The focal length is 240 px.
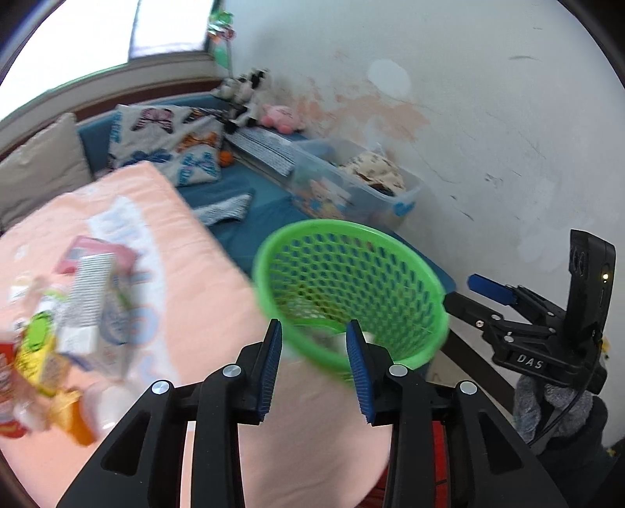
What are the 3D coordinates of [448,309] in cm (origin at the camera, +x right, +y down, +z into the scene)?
(11.2, 3.6, 17.2)

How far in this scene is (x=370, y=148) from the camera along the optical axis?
0.886 meters

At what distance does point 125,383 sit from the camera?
0.154m

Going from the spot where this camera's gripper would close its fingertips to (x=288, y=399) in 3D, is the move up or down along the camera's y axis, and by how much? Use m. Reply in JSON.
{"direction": "down", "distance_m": 0.083}

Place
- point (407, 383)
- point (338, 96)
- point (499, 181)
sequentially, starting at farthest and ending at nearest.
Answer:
point (338, 96)
point (499, 181)
point (407, 383)

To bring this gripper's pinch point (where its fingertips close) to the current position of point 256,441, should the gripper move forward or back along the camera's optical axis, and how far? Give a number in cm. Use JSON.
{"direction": "forward", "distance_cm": 2.5}

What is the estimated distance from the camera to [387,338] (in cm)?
41.6

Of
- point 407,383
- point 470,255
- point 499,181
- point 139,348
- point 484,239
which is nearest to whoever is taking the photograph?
point 407,383

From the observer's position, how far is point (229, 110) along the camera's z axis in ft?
3.541

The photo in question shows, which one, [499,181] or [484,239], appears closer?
[499,181]

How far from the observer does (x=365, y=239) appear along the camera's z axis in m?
0.407

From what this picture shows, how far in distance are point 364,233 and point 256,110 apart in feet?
3.305

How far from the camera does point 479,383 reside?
900mm

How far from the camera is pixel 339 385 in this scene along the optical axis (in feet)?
0.674

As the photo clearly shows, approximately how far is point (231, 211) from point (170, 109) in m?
0.673

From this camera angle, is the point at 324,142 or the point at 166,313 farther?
the point at 324,142

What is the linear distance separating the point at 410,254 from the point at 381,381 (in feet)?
1.093

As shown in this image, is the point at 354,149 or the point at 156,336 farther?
the point at 354,149

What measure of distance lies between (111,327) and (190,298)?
3.78 inches

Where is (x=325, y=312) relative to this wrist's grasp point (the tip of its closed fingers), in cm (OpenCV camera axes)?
(3.1, 6.5, 38.2)

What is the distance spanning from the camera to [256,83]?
3.077ft

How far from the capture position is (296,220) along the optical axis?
867 millimetres

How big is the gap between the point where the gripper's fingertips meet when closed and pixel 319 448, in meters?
0.124

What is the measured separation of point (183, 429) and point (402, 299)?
0.386 m

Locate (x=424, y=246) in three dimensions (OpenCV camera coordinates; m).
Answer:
(0.457, -0.079, 0.900)

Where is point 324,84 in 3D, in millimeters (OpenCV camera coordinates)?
(57, -828, 871)

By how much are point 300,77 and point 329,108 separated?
0.841ft
